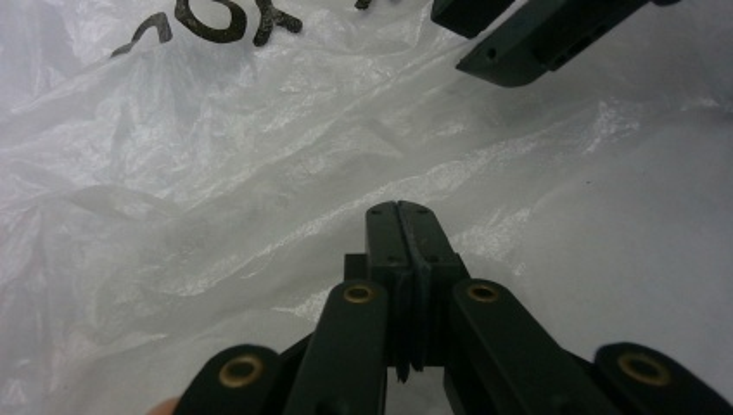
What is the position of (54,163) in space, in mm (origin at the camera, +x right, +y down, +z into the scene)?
(-109, -16, 130)

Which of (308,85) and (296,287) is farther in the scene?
(308,85)

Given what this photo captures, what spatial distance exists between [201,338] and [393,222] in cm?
6.5

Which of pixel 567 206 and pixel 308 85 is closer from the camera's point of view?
pixel 567 206

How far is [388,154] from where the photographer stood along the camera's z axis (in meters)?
0.127

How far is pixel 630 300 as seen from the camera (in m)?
0.107

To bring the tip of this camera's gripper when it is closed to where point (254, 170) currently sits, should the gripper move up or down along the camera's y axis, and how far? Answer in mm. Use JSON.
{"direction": "up", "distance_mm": 20}

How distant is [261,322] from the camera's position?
0.108 metres

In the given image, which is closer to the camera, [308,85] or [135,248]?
[135,248]

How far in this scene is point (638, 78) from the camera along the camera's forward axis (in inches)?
5.41

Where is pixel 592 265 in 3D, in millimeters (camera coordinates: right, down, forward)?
(67, 17, 111)

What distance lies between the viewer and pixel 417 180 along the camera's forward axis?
123 millimetres

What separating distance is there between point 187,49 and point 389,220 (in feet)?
0.372

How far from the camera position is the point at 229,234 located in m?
0.118

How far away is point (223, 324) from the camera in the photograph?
0.108 meters

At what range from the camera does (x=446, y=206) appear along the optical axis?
0.119 meters

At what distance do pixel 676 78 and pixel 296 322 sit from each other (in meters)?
0.159

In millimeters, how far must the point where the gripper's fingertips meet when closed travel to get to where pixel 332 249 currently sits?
21

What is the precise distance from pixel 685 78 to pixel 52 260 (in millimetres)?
226

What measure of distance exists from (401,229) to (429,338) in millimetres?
26

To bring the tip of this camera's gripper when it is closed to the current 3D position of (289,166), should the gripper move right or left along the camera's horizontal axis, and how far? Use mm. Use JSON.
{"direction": "left", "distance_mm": 35}

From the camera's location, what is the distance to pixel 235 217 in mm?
120

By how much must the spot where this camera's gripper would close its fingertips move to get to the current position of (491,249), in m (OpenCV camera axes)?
(0.029, 0.005, 0.000)

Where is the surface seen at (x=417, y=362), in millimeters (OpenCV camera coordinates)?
(10, 31, 76)
